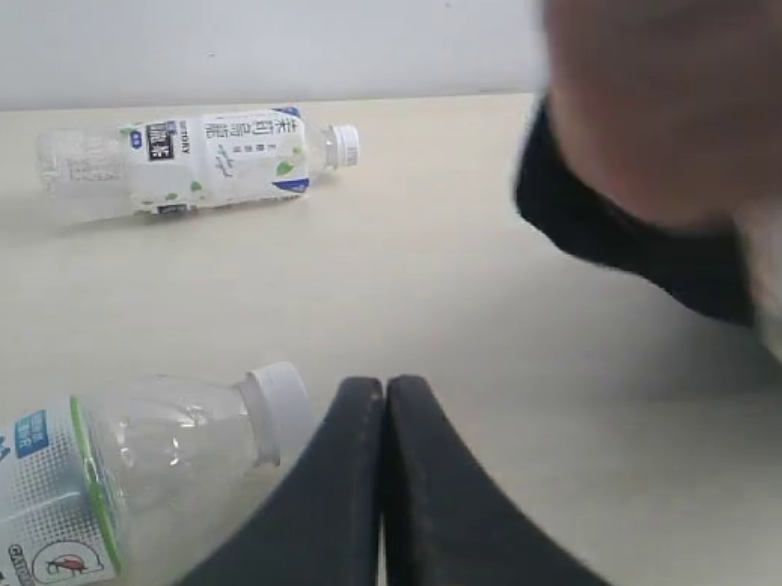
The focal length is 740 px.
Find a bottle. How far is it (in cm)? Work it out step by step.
Location: (76, 493)
Opposite edges: (78, 398), (120, 571)
Apparent size = √((120 − 78)² + (571 − 398)²) = 178 px
Real size ≈ 6.2 cm
Distance = focal length × real size ÷ apparent size = 740 × 6.2 ÷ 178 = 25.8 cm
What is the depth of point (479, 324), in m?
0.420
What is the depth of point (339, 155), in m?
0.545
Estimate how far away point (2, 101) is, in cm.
68.8
